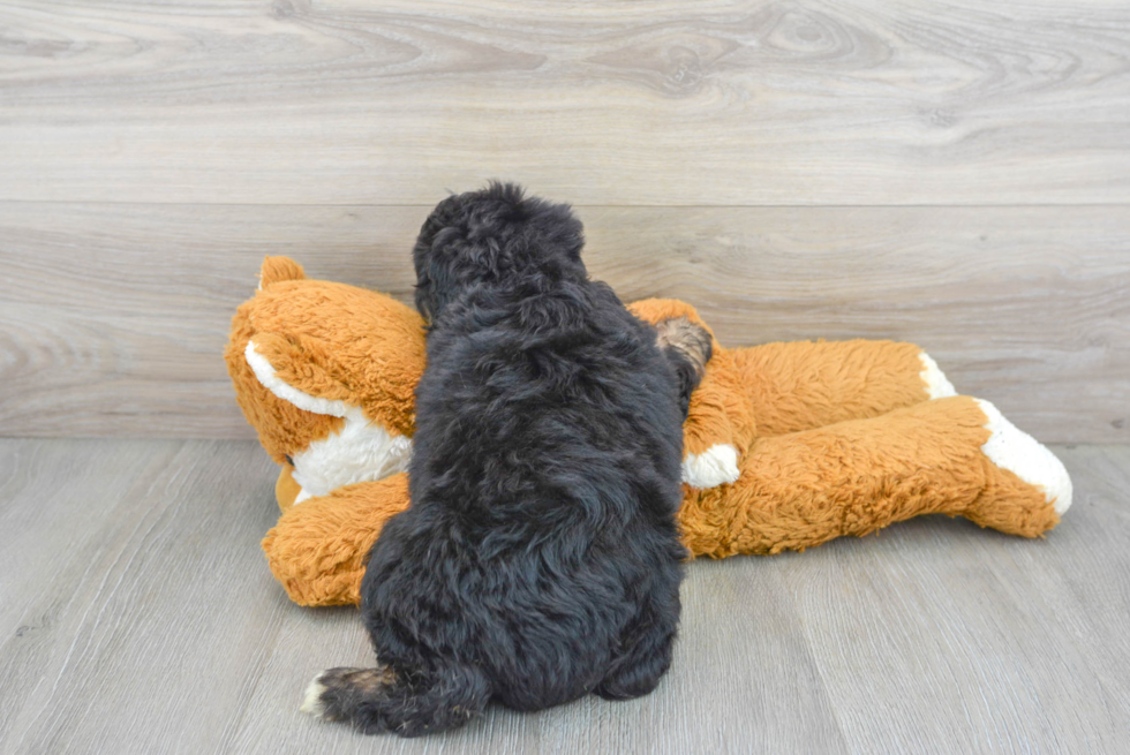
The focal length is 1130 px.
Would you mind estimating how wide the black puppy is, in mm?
Roughly 174 mm.
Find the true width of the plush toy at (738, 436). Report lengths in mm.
Roughly 198 mm.
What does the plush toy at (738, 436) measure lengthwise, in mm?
Around 640 mm, longest side.
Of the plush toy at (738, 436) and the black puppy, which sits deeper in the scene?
The plush toy sits farther back.
